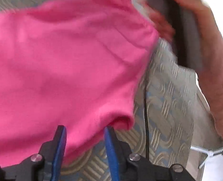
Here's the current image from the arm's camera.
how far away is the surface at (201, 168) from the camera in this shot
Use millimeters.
1684 millimeters
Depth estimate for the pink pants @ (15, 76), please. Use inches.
5.3 inches
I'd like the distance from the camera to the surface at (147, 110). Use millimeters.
248 millimeters
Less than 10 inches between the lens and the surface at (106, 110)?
yes
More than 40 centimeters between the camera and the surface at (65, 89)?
no
